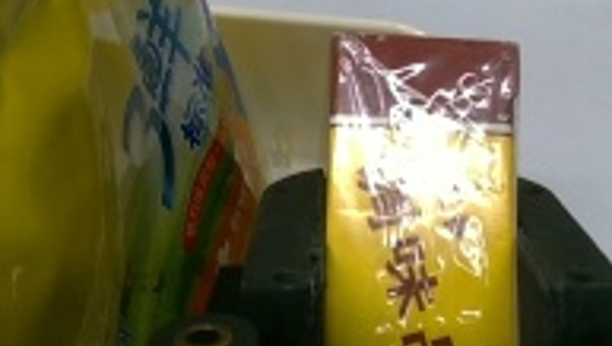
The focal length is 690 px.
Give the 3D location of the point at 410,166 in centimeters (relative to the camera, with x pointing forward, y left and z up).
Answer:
(9.0, -1.4, 0.1)

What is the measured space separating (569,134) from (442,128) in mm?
198

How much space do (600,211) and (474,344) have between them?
194mm

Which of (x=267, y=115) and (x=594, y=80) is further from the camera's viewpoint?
(x=594, y=80)

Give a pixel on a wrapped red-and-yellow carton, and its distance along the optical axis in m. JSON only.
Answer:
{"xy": [423, 280], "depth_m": 0.087}

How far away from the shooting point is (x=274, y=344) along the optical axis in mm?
77

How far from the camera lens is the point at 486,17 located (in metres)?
0.293

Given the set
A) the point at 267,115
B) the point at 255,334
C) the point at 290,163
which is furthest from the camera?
the point at 290,163

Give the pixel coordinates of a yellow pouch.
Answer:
(52, 122)

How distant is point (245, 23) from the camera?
20.4 cm

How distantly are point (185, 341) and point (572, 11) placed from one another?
26.4 cm

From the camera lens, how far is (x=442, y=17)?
29.6 cm

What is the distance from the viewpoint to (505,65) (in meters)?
0.092

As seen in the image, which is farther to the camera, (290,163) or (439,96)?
(290,163)

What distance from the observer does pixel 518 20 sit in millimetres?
290

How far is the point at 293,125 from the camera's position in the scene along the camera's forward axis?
0.250 metres

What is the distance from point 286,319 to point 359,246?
0.053ft

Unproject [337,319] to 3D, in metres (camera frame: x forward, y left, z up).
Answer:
(0.087, -0.004, -0.018)

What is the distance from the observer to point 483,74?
3.62 inches
